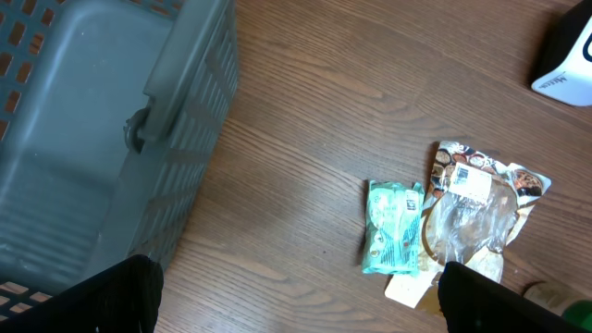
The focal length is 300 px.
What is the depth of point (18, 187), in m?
0.36
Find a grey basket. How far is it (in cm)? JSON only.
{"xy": [105, 58], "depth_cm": 38.1}
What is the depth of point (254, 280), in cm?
40.4
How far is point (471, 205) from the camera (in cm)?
38.6
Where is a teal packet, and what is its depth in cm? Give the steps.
Location: (395, 200)
Edges: (389, 274), (396, 183)
Size in the image = √((396 − 389)² + (274 − 183)²) = 91 px
Physical size ≈ 11.5 cm
Depth = focal length × physical size / size in the image = 300 × 11.5 / 91 = 37.9 cm
